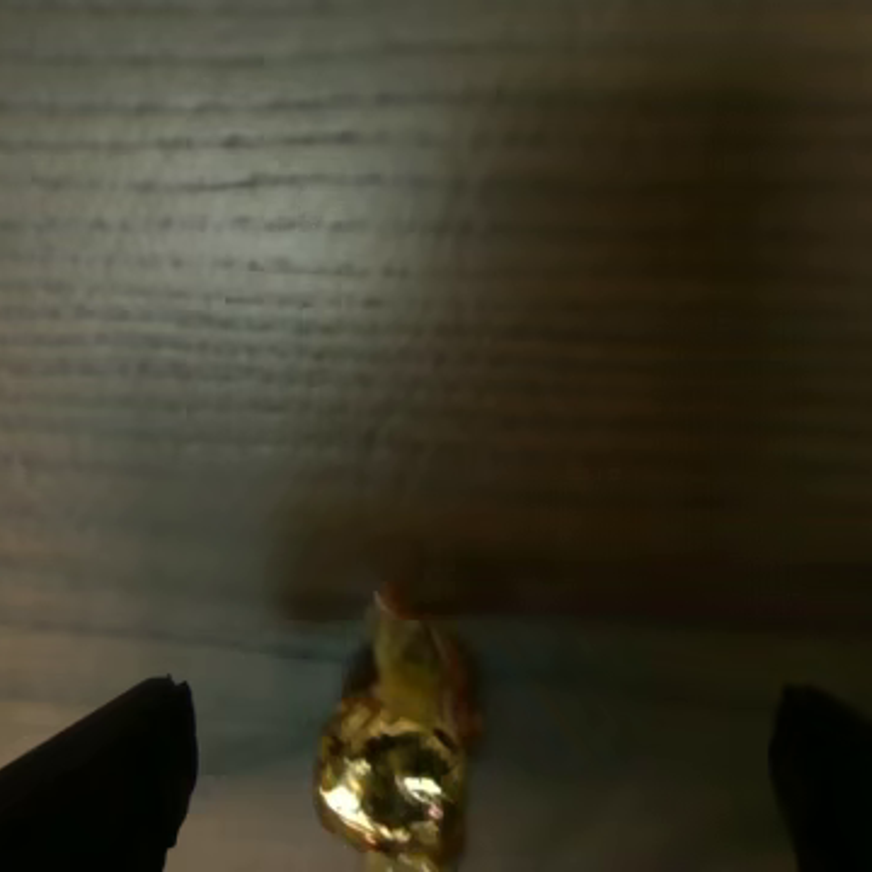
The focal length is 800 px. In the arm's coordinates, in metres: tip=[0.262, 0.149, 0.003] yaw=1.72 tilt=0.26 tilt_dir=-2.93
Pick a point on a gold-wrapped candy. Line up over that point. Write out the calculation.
Gold-wrapped candy: at (391, 776)
Going straight down, the gripper lands at: (498, 616)
Gap right in the image: about -0.015 m
Gap up in the image: about -0.019 m
Image right, in the arm's axes = (cos(yaw), sin(yaw)) = (cos(1.72), sin(1.72)) = (-0.149, 0.989)
Image up, in the arm's axes = (-sin(yaw), cos(yaw)) = (-0.989, -0.149)
Move = gap right * image right + gap up * image up = -0.015 * (-0.149, 0.989) + (-0.019) * (-0.989, -0.149) = (0.021, -0.012) m
Goal = tip + move = (0.262, 0.149) + (0.021, -0.012) = (0.283, 0.137) m
Distance to move = sqrt(0.021^2 + (-0.012)^2) = 0.024 m
Lined up to begin with (within 0.02 m)? 0.024 >= 0.02, so no
